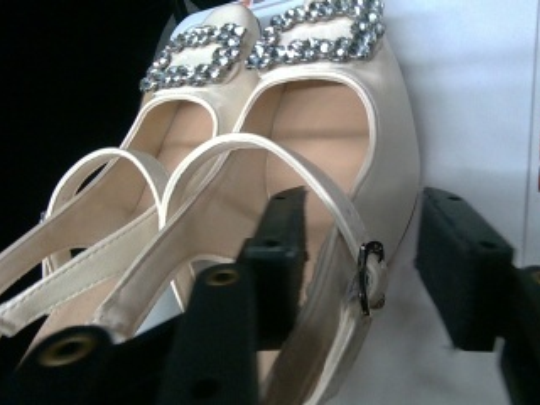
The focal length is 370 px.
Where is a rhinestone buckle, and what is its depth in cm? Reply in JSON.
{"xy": [353, 48], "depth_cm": 14.4}
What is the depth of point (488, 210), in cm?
13.8
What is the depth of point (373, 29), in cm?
14.9
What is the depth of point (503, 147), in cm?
14.1
